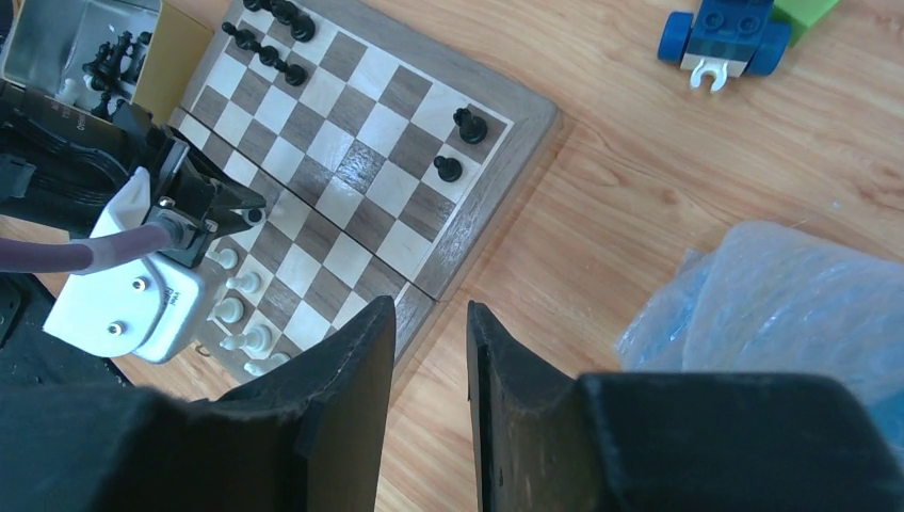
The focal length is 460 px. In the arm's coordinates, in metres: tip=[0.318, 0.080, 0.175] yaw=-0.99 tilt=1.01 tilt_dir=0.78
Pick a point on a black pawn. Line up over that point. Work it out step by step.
Black pawn: at (472, 125)
Going straight down, the gripper lands at: (516, 304)
Gap right in the image ≈ -0.019 m
Gap up in the image ≈ 0.110 m
Image right, in the arm's axes = (cos(yaw), sin(yaw)) = (cos(-0.99), sin(-0.99)) = (0.549, -0.836)
Image up, in the arm's axes = (-sin(yaw), cos(yaw)) = (0.836, 0.549)
Move = gap right × image right + gap up × image up = -0.019 × (0.549, -0.836) + 0.110 × (0.836, 0.549) = (0.082, 0.076) m
Goal = tip + move = (0.318, 0.080) + (0.082, 0.076) = (0.400, 0.156) m
Length of the move = √(0.082² + 0.076²) = 0.112 m
Already lined up (within 0.02 m)? 0.112 ≥ 0.02, so no
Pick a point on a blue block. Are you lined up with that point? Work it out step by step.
Blue block: at (726, 34)
Going straight down, the gripper lands at: (516, 304)
Gap right in the image ≈ 0.120 m
Gap up in the image ≈ 0.137 m
Image right, in the arm's axes = (cos(yaw), sin(yaw)) = (cos(-0.99), sin(-0.99)) = (0.549, -0.836)
Image up, in the arm's axes = (-sin(yaw), cos(yaw)) = (0.836, 0.549)
Move = gap right × image right + gap up × image up = 0.120 × (0.549, -0.836) + 0.137 × (0.836, 0.549) = (0.180, -0.025) m
Goal = tip + move = (0.318, 0.080) + (0.180, -0.025) = (0.498, 0.055) m
Length of the move = √(0.180² + (-0.025)²) = 0.182 m
Lined up (within 0.02 m)? 0.182 ≥ 0.02, so no
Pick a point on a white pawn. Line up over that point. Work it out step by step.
White pawn: at (246, 283)
Going straight down, the gripper lands at: (516, 304)
Gap right in the image ≈ -0.196 m
Gap up in the image ≈ 0.016 m
Image right, in the arm's axes = (cos(yaw), sin(yaw)) = (cos(-0.99), sin(-0.99)) = (0.549, -0.836)
Image up, in the arm's axes = (-sin(yaw), cos(yaw)) = (0.836, 0.549)
Move = gap right × image right + gap up × image up = -0.196 × (0.549, -0.836) + 0.016 × (0.836, 0.549) = (-0.094, 0.173) m
Goal = tip + move = (0.318, 0.080) + (-0.094, 0.173) = (0.224, 0.253) m
Length of the move = √((-0.094)² + 0.173²) = 0.197 m
Already lined up (within 0.02 m)? 0.197 ≥ 0.02, so no
